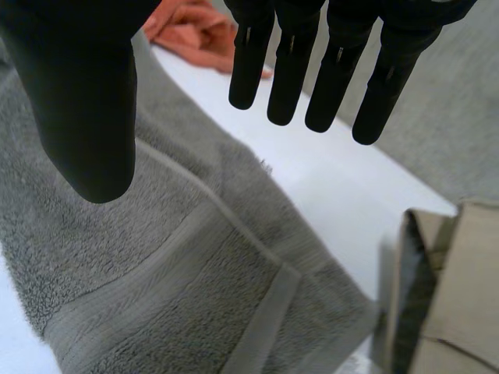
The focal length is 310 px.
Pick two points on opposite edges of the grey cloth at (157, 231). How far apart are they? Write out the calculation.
Physical span ≈ 26.0 cm
Edge pixels: (35, 330), (253, 155)
Span in the image = √((253 - 35)² + (330 - 155)²) = 280 px
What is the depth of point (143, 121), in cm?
31.8
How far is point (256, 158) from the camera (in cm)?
37.4
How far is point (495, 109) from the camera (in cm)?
45.5
